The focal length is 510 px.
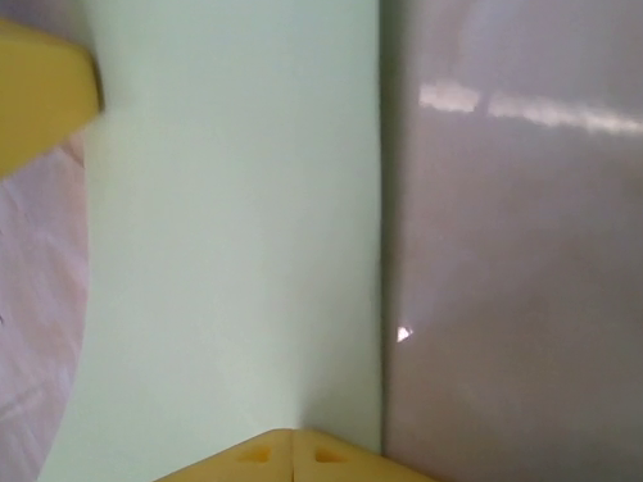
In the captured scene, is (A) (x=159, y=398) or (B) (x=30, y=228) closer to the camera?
(A) (x=159, y=398)

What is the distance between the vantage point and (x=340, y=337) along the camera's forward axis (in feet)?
0.262

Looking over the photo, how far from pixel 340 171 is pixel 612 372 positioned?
0.043 meters

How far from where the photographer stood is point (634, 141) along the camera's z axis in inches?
2.01

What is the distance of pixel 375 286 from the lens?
0.074m

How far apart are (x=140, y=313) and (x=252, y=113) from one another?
0.211ft

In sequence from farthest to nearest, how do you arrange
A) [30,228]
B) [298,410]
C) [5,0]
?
[30,228], [5,0], [298,410]

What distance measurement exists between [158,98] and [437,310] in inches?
2.82

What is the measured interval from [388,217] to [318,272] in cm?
1.6

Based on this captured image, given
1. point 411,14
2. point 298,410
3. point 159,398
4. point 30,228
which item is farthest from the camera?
point 30,228

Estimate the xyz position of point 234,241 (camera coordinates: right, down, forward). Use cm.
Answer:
(-1.6, 0.0, 9.3)

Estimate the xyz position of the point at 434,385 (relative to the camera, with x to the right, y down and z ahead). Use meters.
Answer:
(0.016, 0.020, 0.071)

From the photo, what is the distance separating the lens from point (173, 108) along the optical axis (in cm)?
10.0

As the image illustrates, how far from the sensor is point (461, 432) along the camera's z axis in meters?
0.069

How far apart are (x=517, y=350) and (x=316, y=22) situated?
2.07 inches

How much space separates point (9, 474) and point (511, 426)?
1.046 feet

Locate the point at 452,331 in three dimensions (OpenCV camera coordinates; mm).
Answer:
(17, 12, 68)

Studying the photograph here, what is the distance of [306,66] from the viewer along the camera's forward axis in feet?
0.251

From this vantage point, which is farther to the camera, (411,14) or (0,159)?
(0,159)

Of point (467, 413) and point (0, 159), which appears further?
point (0, 159)

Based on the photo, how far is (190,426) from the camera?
0.382 feet

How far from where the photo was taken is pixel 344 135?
74mm

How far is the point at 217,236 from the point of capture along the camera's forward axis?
96 millimetres
